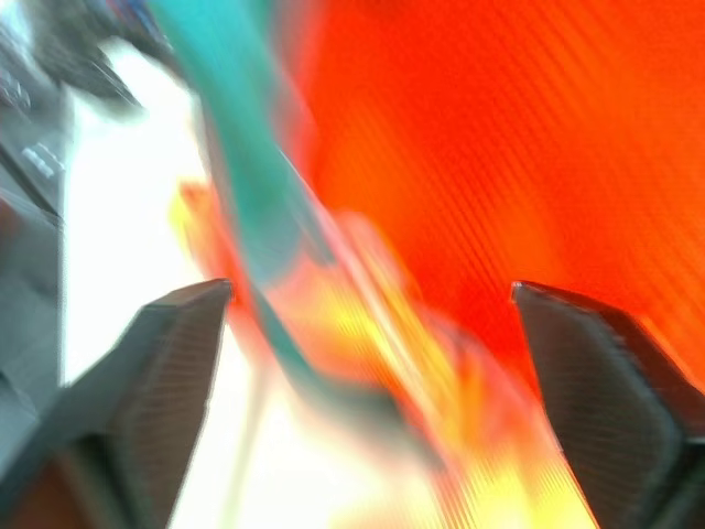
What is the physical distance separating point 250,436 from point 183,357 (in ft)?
0.511

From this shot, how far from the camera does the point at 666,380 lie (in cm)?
6.2

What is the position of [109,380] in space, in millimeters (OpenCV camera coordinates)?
(-34, 17, 63)

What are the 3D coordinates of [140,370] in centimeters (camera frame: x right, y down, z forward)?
(-3.0, 1.6, 6.4)

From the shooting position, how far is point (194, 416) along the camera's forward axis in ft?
0.265

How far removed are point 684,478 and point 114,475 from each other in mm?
78

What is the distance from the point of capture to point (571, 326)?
0.079m

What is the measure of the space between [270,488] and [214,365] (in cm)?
13.0

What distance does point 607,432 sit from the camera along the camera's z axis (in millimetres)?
69

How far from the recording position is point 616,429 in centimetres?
6.7

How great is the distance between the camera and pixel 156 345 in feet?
0.224

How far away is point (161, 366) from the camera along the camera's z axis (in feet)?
0.220

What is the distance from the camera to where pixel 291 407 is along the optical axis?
215 mm

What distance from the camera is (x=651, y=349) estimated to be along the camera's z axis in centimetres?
6.7

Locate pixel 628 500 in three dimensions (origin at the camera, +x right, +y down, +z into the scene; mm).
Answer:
(43, 36, 66)

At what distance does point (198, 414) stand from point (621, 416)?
0.073 meters
